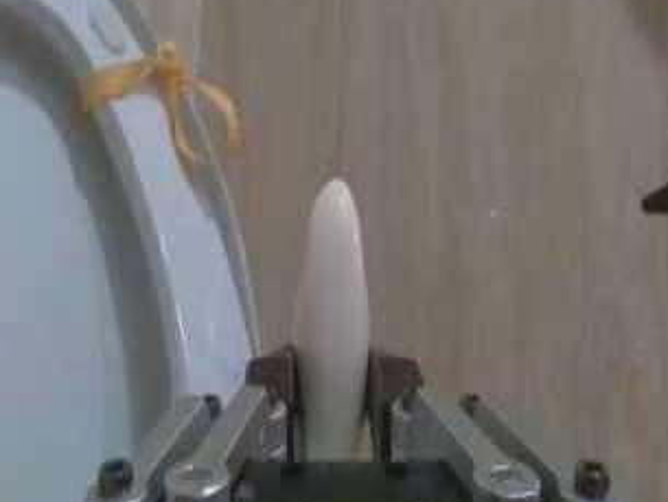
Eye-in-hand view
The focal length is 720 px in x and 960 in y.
From the camera, how far is the surface at (95, 367)? Measure in mm. Roughly is fine.
=> 532 millimetres
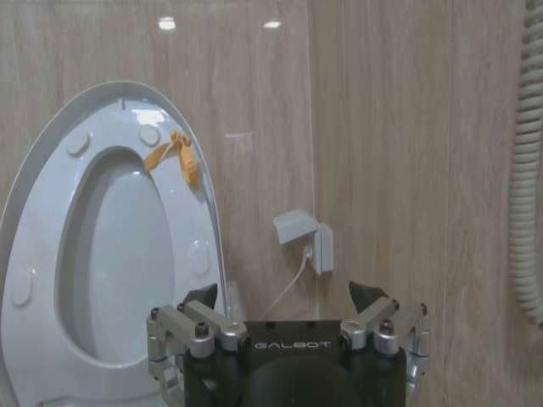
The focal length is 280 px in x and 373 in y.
From the camera, how far is the ribbed hose located at (530, 170)? Measure in mm. Roughly is fine.
=> 259 millimetres
